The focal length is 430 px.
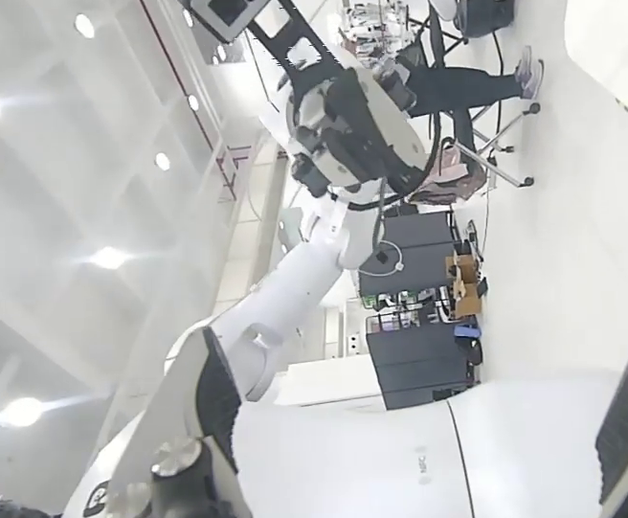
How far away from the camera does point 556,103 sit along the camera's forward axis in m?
2.06

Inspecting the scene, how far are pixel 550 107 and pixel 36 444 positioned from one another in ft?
18.66

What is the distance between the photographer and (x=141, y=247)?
631.3 centimetres

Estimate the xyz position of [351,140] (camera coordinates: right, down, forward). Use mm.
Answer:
(21, -57, 216)

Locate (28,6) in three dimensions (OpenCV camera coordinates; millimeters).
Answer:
(-2842, -2621, 5761)

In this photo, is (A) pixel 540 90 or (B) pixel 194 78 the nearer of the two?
(A) pixel 540 90

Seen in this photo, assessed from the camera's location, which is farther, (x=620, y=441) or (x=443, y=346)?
(x=443, y=346)

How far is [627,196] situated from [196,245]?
626.5 centimetres

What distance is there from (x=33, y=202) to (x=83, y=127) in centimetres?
115.8

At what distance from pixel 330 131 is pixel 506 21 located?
118.26 inches

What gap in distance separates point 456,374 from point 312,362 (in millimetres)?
2078

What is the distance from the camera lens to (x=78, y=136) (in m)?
5.91

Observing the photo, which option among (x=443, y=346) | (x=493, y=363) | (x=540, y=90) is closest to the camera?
(x=540, y=90)

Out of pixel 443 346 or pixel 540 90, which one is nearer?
pixel 540 90

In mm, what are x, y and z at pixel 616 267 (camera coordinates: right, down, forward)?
(1308, 31, 1589)

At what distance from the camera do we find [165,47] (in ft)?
24.57

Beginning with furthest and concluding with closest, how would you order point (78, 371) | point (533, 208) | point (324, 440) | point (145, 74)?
point (145, 74) → point (78, 371) → point (533, 208) → point (324, 440)

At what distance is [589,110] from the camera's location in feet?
5.66

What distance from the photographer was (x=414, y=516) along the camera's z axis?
1.229ft

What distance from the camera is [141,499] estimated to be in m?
0.08

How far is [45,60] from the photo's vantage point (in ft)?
18.92

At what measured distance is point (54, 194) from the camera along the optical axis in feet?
18.12

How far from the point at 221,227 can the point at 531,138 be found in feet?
19.00
